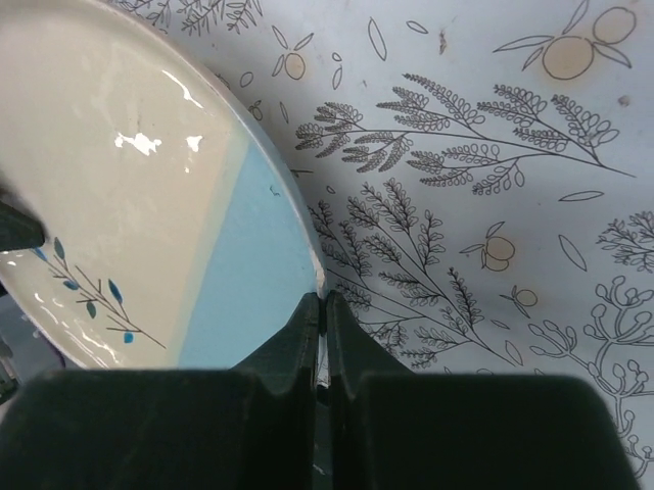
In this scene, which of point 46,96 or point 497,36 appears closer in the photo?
point 497,36

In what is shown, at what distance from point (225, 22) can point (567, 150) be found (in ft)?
0.434

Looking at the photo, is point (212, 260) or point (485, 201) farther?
point (212, 260)

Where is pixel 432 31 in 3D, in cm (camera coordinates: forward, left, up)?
(11.9, -3.1, 6.5)

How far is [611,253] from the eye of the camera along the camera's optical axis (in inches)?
4.67

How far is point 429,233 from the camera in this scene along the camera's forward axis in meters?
0.149

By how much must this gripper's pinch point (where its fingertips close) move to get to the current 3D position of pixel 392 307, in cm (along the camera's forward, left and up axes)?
(2.6, -3.0, -0.6)

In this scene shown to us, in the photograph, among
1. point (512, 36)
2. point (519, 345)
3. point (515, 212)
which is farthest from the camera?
point (519, 345)

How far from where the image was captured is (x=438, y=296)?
159mm

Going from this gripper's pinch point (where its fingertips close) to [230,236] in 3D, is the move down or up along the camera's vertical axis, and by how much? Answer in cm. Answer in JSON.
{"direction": "up", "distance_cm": 2.4}

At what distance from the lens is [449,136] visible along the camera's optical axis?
129 mm

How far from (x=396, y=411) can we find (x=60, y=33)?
0.549ft

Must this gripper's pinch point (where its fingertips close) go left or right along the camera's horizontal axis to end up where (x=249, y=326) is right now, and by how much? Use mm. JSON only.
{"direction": "left", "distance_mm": 30}

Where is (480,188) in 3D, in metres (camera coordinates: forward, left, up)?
(0.131, -0.050, 0.020)

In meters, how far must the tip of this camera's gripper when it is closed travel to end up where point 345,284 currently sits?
0.036

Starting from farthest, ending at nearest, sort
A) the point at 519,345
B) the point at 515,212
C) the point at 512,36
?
the point at 519,345 > the point at 515,212 > the point at 512,36

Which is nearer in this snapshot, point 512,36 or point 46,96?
point 512,36

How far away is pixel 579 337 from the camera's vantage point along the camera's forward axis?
135mm

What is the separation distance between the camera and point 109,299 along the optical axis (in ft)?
0.622

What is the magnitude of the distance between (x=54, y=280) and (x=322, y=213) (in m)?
0.138

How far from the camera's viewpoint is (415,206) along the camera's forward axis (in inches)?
5.80

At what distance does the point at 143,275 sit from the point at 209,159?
0.069m

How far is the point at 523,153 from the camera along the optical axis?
0.120 meters

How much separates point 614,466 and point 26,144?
203 mm

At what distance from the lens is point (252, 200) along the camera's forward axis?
0.138m

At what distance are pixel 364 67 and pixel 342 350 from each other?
0.314ft

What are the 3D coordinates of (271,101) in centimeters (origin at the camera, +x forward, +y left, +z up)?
(16.2, 2.3, 6.0)
